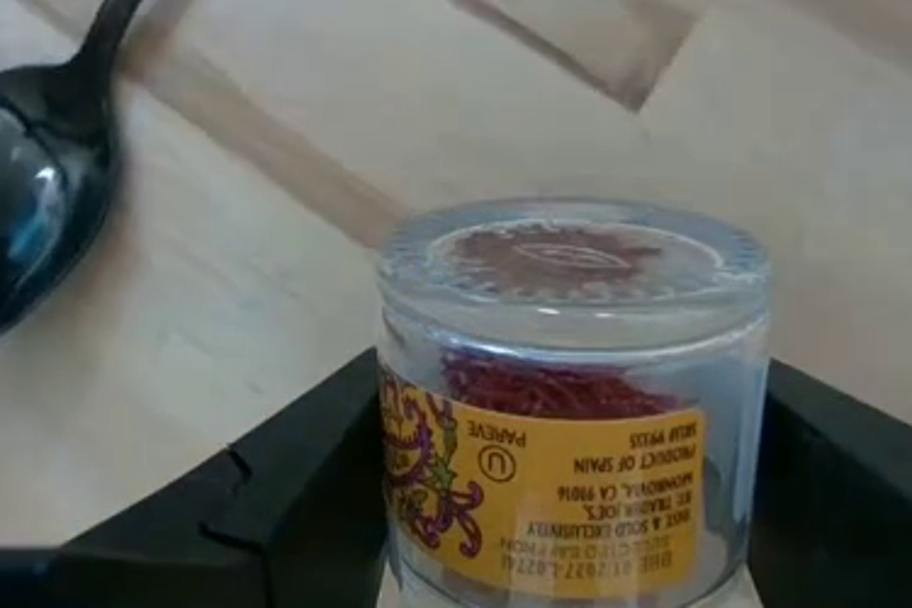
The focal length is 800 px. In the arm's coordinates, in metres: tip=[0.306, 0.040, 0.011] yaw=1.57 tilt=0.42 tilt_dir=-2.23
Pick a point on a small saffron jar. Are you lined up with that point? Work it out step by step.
Small saffron jar: at (570, 426)
Where the gripper would land: (571, 388)
Error right in the picture ≈ 0.010 m
Error up in the picture ≈ 0.007 m (measured parallel to the ground, though from here the point appears below the landing spot)
Picture right, in the arm's axes = (cos(yaw), sin(yaw)) = (cos(1.57), sin(1.57)) = (0.001, 1.000)
Picture up, in the arm's axes = (-sin(yaw), cos(yaw)) = (-1.000, 0.001)
Move = error right · picture right + error up · picture up = 0.010 · (0.001, 1.000) + 0.007 · (-1.000, 0.001) = (-0.007, 0.010) m
New position = tip + move = (0.306, 0.040) + (-0.007, 0.010) = (0.299, 0.050) m
Length of the move = √((-0.007)² + 0.010²) = 0.012 m
Lined up (within 0.02 m)? 0.012 < 0.02, so yes
